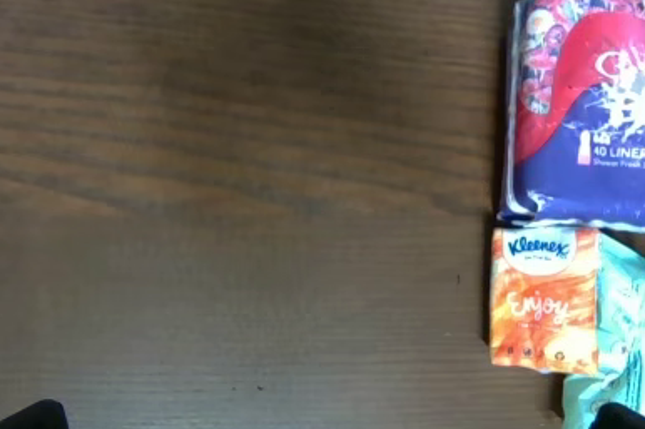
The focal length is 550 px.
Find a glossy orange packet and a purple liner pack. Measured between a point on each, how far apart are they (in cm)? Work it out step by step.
Glossy orange packet: at (545, 257), depth ≈ 28.0 cm
Purple liner pack: at (630, 132), depth ≈ 26.4 cm
Difference in the image plane ≈ 7.1 cm
Depth difference = 28.0 - 26.4 = 1.6 cm
Distance = sqrt(difference in the image plane^2 + depth difference^2) = sqrt(7.1^2 + 1.6^2) = 7.3 cm
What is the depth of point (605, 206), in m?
0.267
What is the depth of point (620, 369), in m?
0.285
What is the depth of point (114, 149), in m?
0.284
